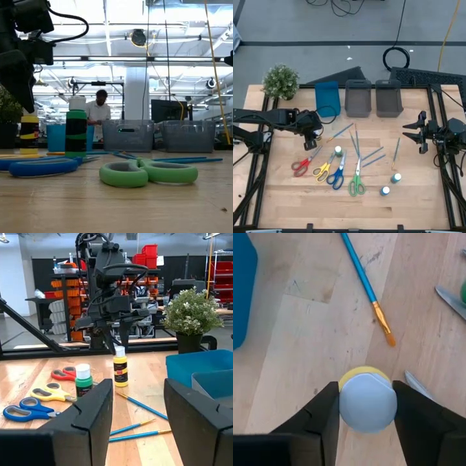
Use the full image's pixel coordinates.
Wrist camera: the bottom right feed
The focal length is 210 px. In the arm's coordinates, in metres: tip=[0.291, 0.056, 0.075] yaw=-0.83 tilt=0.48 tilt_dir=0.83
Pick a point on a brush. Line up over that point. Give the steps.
Brush: pixel (365, 287)
Spot straight below the gripper: (364, 388)
Error right in the image: about 0.005 m
Error up in the image: about 0.087 m
Image right, in the arm's axes = (cos(yaw), sin(yaw)) = (cos(-0.83), sin(-0.83)) = (0.675, -0.738)
Image up, in the arm's axes = (-sin(yaw), cos(yaw)) = (0.738, 0.675)
Move = error right * image right + error up * image up = 0.005 * (0.675, -0.738) + 0.087 * (0.738, 0.675) = (0.068, 0.055) m
Target = tip + move = (0.291, 0.056) + (0.068, 0.055) = (0.359, 0.111) m
Length of the move = sqrt(0.068^2 + 0.055^2) = 0.087 m
Already lined up (within 0.02 m)? 0.087 >= 0.02, so no
